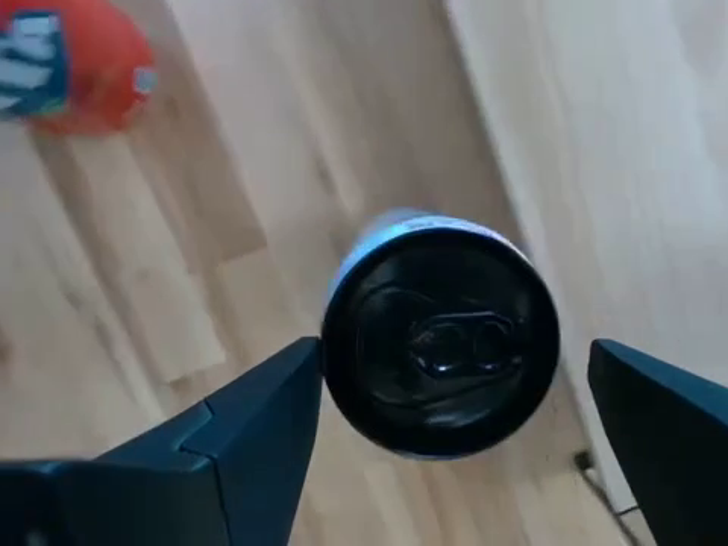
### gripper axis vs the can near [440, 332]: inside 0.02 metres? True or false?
True.

